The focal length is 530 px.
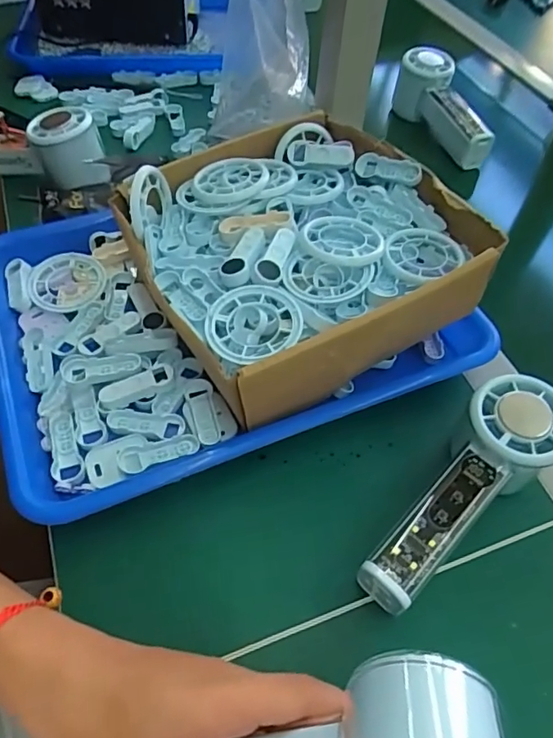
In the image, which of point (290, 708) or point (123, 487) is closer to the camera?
point (290, 708)

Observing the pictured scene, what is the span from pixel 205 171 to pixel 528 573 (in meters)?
0.346

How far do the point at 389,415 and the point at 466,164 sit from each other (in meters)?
0.326

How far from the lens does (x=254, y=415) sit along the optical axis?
0.321m

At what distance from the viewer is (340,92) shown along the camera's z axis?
545 mm

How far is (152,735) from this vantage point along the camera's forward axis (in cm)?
19.7

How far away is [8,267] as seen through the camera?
42.0cm

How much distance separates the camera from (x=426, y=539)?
28.0cm

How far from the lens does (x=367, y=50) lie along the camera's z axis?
50.1 cm

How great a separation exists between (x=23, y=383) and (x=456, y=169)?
1.553ft

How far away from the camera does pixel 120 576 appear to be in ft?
1.117

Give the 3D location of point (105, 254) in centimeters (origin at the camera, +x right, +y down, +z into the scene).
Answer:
(-13.9, -9.3, 42.9)

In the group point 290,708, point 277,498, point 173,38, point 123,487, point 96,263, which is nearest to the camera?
point 290,708

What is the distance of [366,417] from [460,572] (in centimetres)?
10.8

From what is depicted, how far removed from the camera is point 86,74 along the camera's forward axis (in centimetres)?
60.7

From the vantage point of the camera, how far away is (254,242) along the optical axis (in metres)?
0.350

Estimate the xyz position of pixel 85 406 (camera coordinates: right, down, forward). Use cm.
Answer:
(-12.8, 2.5, 35.2)

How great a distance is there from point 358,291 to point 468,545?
0.165 meters

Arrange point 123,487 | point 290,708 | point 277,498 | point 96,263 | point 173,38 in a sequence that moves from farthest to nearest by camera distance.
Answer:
1. point 173,38
2. point 96,263
3. point 277,498
4. point 123,487
5. point 290,708

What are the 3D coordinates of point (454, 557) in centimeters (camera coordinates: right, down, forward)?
(10.5, 11.1, 31.0)

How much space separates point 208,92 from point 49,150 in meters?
0.244

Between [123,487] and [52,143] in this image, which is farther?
[52,143]

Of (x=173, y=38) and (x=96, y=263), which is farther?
(x=173, y=38)
